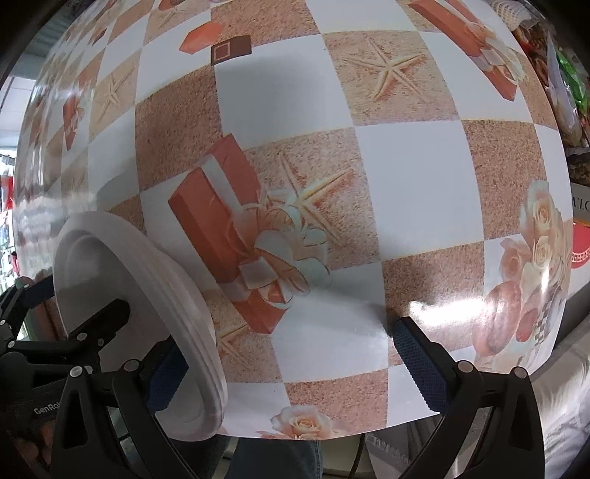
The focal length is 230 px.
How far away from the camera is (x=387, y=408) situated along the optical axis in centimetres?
12.3

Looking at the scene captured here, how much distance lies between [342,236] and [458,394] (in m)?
0.09

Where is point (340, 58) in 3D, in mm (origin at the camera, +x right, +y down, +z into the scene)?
(24, -106, 90)

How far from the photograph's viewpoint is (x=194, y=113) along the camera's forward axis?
4.14 inches

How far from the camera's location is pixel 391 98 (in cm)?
9.1

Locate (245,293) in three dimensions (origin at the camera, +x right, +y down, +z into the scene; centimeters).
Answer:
(-2.8, 2.3, 11.9)

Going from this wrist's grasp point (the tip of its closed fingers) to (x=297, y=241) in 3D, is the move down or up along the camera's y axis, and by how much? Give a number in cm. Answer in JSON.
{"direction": "up", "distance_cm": 4.1}

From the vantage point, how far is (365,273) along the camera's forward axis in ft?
0.36

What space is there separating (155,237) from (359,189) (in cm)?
12.0

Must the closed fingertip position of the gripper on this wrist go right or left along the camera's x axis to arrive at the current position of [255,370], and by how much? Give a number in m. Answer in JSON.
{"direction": "left", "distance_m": 0.027}

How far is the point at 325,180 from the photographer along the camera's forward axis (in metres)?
0.10

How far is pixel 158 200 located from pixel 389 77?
5.93 inches

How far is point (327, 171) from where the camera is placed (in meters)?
0.10

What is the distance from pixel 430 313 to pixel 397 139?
0.310 feet

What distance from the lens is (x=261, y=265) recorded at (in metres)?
0.12

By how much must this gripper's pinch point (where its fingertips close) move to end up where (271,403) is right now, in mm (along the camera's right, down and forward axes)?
(-19, 69, 2)

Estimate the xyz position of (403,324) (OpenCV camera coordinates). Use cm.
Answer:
(5.3, 3.6, 10.0)

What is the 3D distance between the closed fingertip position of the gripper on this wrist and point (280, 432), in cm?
10.7

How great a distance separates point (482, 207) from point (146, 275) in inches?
6.31

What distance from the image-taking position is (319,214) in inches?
4.23

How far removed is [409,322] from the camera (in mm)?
100

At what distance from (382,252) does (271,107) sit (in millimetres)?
94
